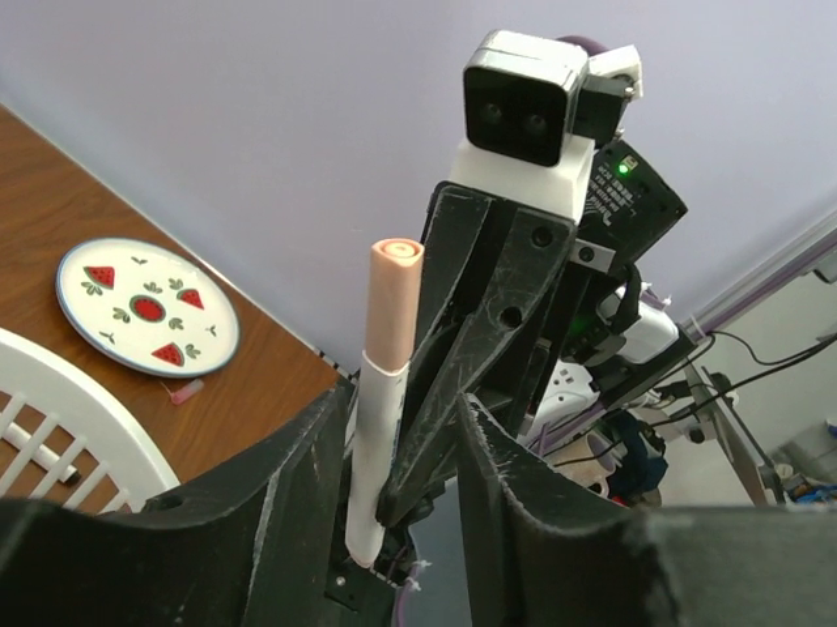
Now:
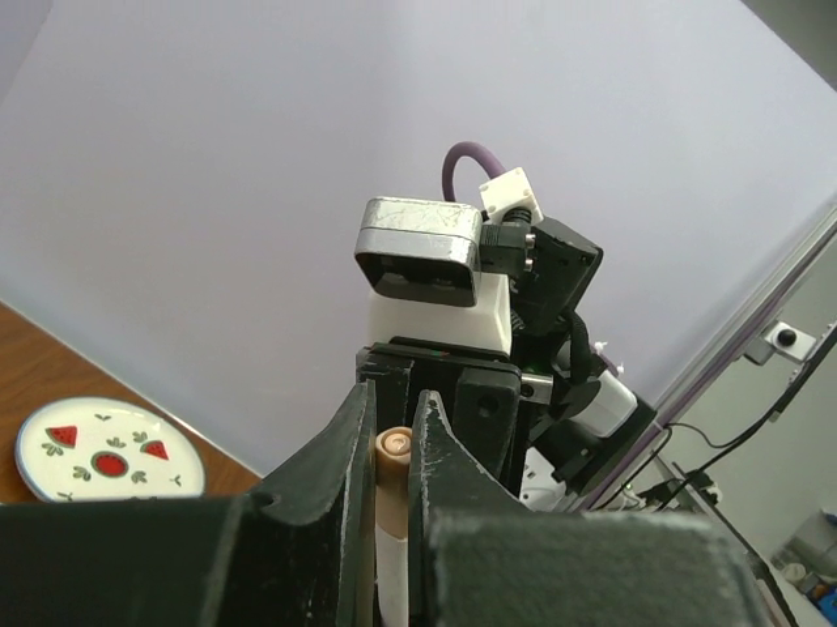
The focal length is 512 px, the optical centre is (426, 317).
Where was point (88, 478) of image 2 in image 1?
[127, 320]
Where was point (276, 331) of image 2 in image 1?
[315, 187]
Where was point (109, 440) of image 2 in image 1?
[146, 285]
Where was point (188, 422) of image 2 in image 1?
[222, 273]
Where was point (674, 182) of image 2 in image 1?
[792, 58]
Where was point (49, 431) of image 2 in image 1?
[87, 270]
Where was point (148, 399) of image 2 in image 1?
[180, 243]
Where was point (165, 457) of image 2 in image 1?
[200, 307]
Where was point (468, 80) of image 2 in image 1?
out of view
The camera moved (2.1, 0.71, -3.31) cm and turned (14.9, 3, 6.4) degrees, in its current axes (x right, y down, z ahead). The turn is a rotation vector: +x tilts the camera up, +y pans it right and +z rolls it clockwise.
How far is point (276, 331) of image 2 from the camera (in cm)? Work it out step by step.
Same point in image 1: (315, 187)
Lens distortion: small
Corrected for the turn = (315, 187) rotated by (-14.9, -3, -6.4) degrees = (284, 336)
Disparity in x = 284 - 276 = 8 px, too small to triangulate
Depth: about 77.0 cm
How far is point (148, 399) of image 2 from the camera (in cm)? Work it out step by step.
Same point in image 1: (180, 243)
Lens distortion: small
Corrected for the turn = (180, 243) rotated by (-14.9, -3, -6.4) degrees = (146, 407)
Disparity in y = 407 - 399 = 8 px, too small to triangulate
Depth: about 76.2 cm
